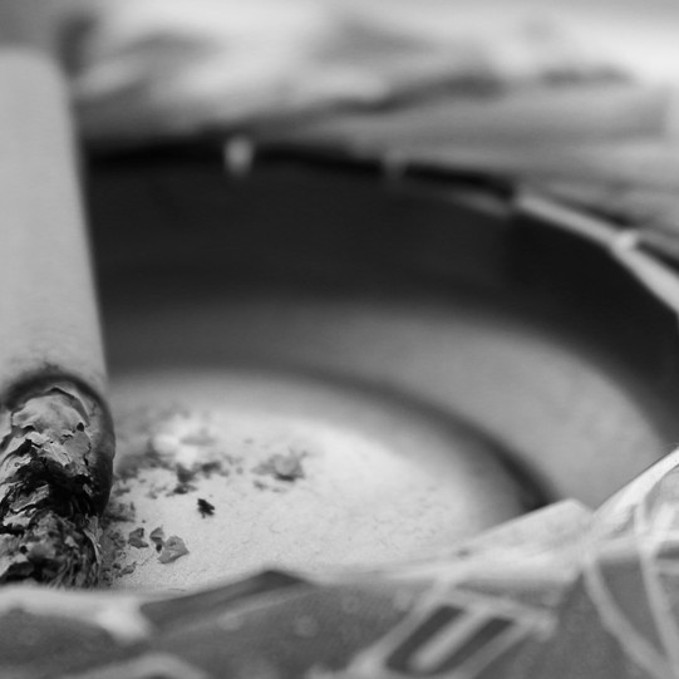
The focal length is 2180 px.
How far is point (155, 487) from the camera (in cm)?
13.9
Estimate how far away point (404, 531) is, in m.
0.135
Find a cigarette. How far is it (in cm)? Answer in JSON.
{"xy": [34, 323], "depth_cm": 14.2}
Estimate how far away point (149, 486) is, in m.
0.139
